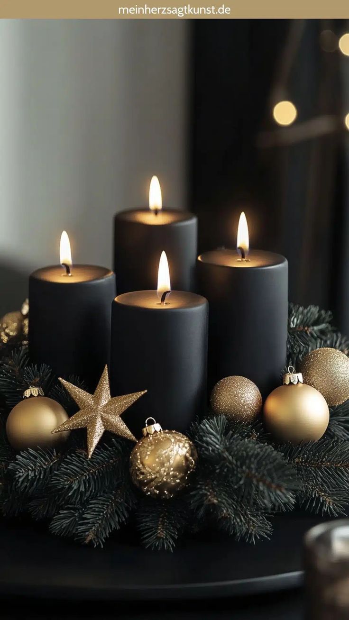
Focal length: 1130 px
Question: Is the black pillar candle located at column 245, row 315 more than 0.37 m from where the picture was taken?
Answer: Yes

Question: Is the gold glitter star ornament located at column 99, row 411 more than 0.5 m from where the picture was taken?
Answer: Yes

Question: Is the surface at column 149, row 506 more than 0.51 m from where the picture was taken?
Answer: Yes

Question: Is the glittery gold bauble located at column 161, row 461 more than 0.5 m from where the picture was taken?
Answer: Yes

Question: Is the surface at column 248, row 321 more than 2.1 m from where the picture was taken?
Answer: No

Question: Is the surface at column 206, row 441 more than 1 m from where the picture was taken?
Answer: No

